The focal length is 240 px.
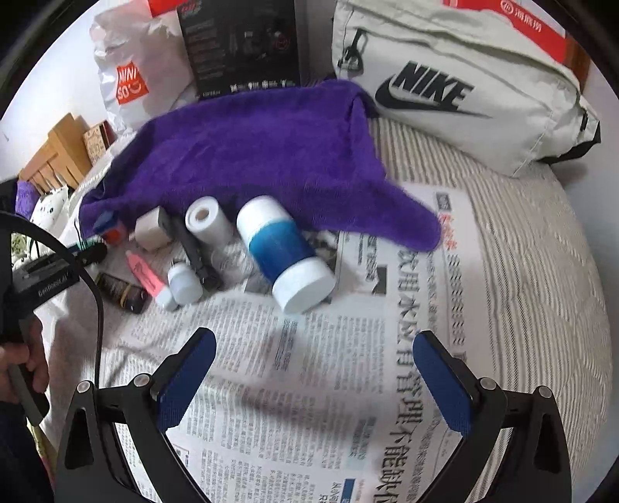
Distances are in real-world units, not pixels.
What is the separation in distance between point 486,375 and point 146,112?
0.611 metres

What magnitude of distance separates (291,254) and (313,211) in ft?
0.165

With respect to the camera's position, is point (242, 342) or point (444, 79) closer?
point (242, 342)

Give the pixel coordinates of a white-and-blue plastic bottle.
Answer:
(284,254)

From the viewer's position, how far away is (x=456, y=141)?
226 millimetres

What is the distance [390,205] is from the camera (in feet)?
0.508

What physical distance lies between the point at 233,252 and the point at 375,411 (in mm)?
149

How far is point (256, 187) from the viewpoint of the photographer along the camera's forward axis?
160 millimetres

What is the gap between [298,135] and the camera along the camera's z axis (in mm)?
244

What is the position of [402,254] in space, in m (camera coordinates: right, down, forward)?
(0.064, -0.006, 0.166)

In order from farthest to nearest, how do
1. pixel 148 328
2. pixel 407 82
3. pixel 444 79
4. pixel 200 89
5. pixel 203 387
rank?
pixel 200 89
pixel 407 82
pixel 444 79
pixel 148 328
pixel 203 387

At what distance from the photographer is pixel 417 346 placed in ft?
0.333

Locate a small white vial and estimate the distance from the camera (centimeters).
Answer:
(183, 283), 14.4 centimeters

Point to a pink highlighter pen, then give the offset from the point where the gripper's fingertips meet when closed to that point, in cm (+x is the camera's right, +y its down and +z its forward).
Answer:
(145,277), offset (-13.7, -2.6, 2.8)

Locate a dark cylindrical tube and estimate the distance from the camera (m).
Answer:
(122, 292), 0.152 m

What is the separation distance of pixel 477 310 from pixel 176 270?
8.37 inches

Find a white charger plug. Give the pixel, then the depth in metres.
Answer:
(149,230), 0.164 metres

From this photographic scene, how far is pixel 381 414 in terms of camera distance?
0.367ft

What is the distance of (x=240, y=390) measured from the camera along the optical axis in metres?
0.123

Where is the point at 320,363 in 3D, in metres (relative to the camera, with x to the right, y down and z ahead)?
(0.003, 0.059, 0.131)

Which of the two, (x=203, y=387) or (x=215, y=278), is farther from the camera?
(x=215, y=278)

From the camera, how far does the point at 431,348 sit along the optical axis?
8.7 centimetres

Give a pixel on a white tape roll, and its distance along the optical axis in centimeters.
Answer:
(207,219), 15.6 centimeters
